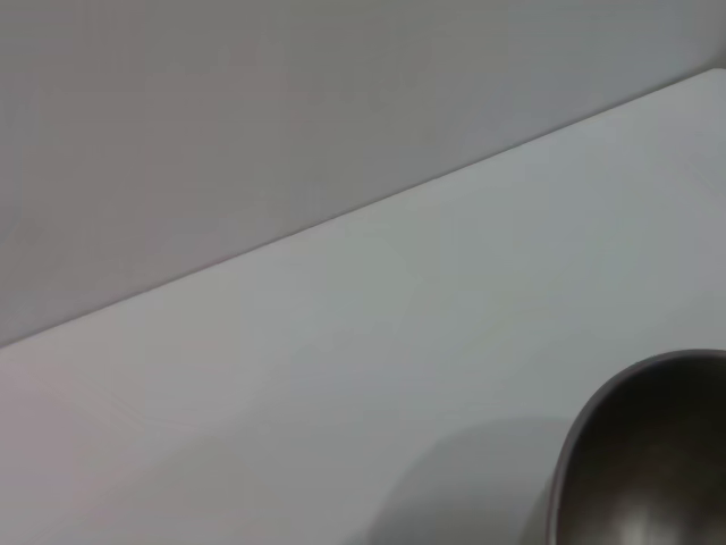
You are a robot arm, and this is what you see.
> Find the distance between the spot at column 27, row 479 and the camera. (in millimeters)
287
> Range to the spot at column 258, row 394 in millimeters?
334
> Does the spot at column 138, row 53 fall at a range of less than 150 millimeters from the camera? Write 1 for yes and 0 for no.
0
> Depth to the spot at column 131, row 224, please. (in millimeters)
328
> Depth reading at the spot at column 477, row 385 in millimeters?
358
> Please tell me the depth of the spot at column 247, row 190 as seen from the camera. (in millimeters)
364
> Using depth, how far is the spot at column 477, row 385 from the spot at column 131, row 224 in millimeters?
190
